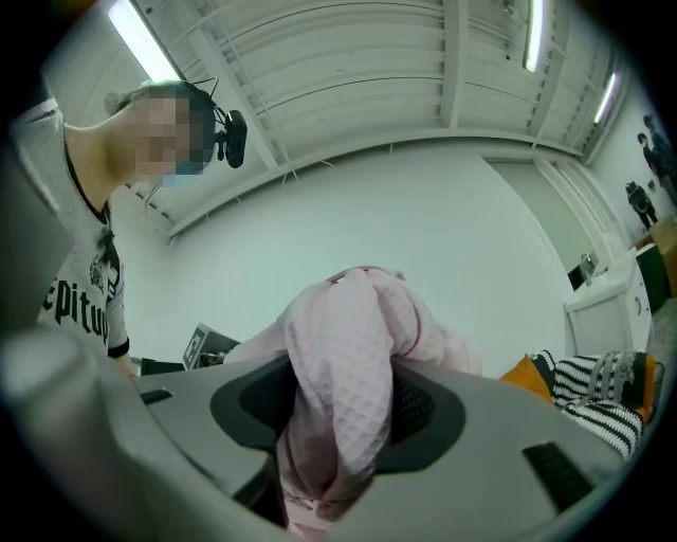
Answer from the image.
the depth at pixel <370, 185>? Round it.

128cm

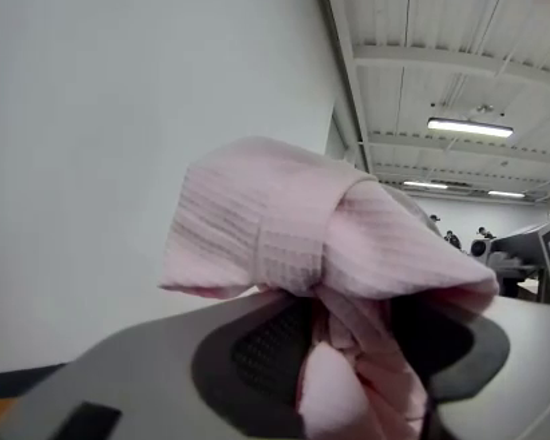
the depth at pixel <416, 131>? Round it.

263cm

